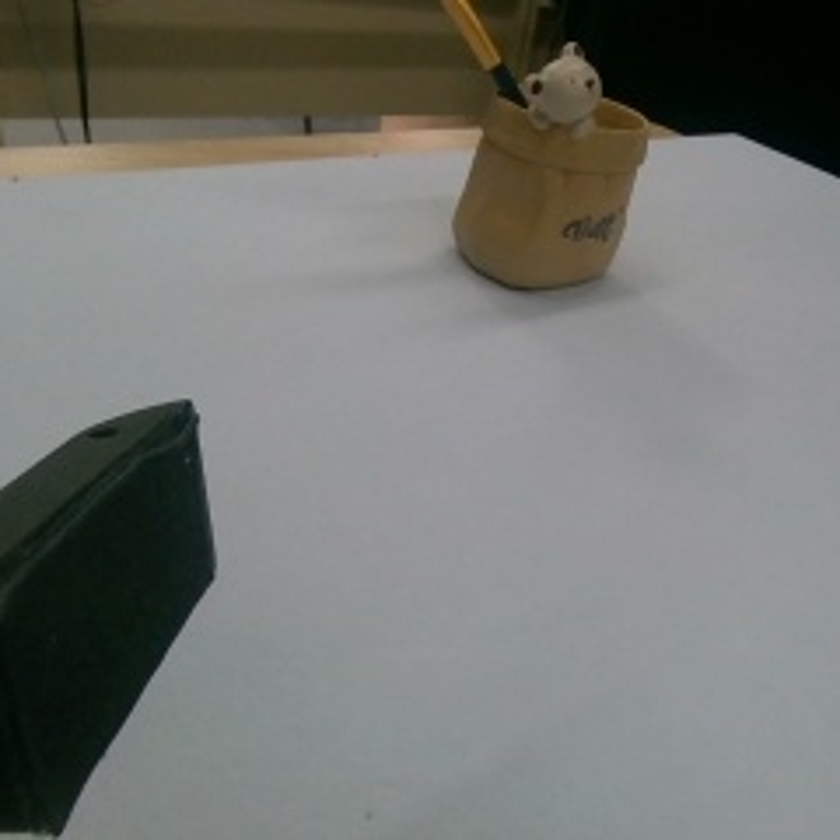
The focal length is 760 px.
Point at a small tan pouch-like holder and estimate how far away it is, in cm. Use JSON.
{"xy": [547, 190], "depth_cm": 33.4}
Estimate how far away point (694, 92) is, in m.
1.287
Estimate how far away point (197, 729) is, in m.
0.162
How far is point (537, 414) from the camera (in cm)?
28.2
